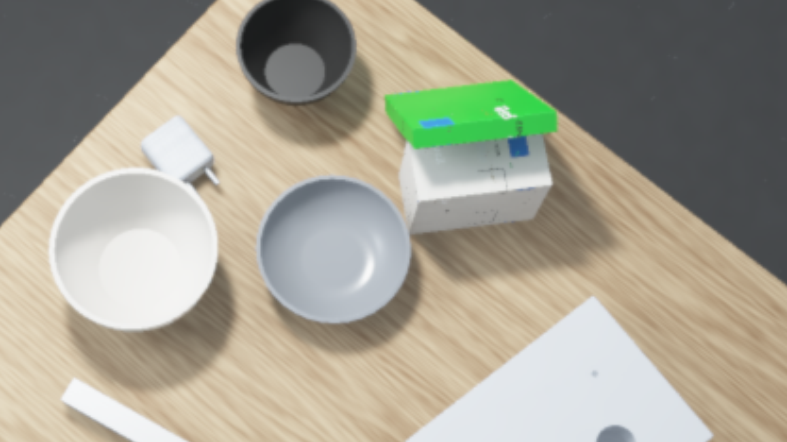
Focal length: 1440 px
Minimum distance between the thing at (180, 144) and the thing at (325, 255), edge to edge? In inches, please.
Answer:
2.0
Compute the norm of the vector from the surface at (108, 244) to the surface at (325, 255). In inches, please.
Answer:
6.5
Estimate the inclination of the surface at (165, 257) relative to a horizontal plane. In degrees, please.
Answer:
0
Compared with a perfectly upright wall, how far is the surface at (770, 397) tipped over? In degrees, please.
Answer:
90
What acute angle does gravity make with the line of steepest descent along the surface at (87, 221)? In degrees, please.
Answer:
30
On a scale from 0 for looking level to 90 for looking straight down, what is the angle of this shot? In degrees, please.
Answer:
71
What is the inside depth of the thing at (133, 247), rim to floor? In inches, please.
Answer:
2.1
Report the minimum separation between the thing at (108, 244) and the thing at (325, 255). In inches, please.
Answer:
1.2
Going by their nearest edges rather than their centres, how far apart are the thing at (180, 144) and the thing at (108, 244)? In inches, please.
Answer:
0.7
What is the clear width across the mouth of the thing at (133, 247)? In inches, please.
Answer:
4.5
